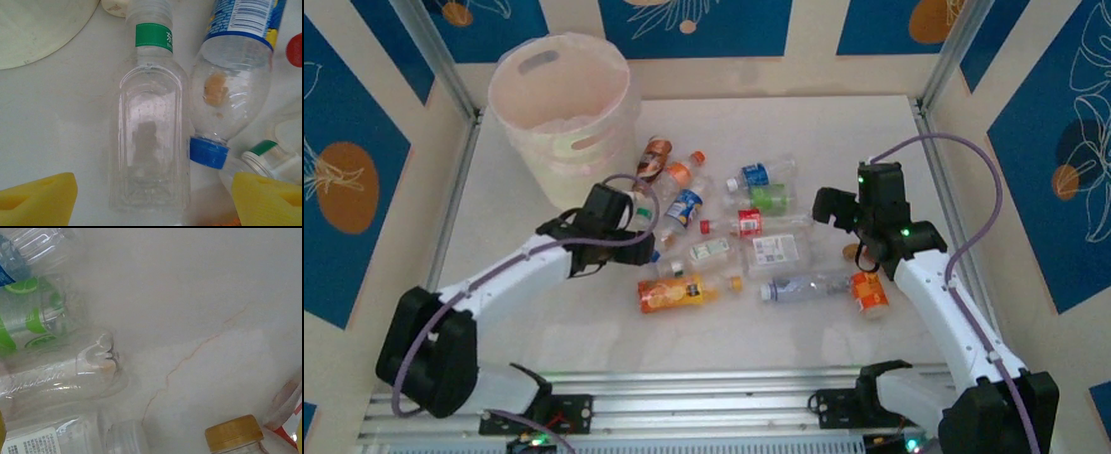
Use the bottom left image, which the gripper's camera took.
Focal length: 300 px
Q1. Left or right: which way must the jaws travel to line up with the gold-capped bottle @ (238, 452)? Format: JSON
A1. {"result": "right"}

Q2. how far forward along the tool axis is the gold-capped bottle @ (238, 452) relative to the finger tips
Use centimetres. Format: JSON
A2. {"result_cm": 7.6}

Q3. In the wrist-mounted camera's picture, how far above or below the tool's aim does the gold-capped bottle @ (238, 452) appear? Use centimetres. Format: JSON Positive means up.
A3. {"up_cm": -10.9}

